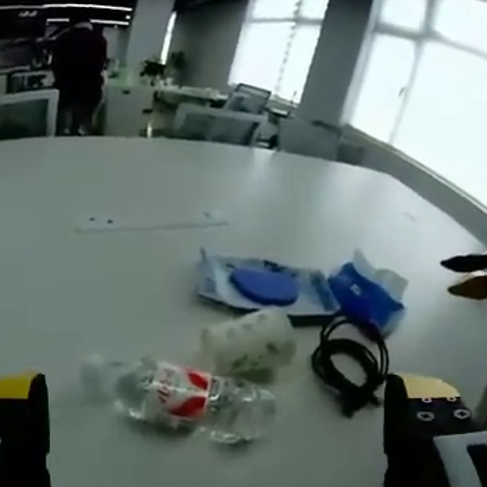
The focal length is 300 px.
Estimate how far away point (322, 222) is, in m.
0.673
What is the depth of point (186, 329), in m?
0.349
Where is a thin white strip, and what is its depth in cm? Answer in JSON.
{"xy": [147, 222], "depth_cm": 52.7}
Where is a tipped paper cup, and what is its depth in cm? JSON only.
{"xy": [250, 346], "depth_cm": 28.7}
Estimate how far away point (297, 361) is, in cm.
33.9
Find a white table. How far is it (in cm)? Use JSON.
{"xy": [9, 232], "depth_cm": 41.3}
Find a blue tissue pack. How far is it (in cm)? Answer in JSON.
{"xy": [366, 293], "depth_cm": 44.3}
